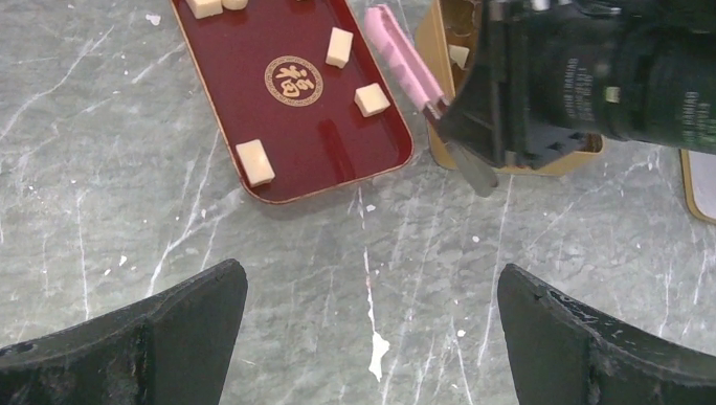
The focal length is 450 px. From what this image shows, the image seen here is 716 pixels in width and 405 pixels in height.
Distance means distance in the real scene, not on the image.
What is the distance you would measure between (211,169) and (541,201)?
13.42 inches

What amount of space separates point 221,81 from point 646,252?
1.650 feet

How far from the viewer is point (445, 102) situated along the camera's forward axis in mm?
347

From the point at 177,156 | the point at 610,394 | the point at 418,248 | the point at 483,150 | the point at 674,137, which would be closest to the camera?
the point at 610,394

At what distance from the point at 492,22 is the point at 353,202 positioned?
0.222m

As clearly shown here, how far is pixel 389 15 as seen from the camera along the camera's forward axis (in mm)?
356

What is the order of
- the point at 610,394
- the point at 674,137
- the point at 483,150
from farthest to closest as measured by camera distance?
the point at 483,150, the point at 674,137, the point at 610,394

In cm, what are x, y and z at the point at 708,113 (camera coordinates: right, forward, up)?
(13.6, 16.6, 3.5)

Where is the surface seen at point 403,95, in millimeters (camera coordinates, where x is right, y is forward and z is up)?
(49, 480, 113)

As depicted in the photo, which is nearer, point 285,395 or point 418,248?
point 285,395

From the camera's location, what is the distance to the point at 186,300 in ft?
0.356

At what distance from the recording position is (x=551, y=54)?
8.63 inches

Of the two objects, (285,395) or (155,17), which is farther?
(155,17)

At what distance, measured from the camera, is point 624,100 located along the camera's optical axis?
0.194 meters

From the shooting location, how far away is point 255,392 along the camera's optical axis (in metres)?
0.341

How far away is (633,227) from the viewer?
1.697 ft

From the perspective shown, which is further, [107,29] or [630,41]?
[107,29]

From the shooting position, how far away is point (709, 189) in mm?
585

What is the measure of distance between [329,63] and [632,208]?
0.397 metres

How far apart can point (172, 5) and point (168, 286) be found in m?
0.252

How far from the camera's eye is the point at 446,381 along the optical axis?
1.267ft

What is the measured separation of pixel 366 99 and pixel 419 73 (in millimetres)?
100

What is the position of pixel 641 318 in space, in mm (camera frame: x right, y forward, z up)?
(314, 473, -128)
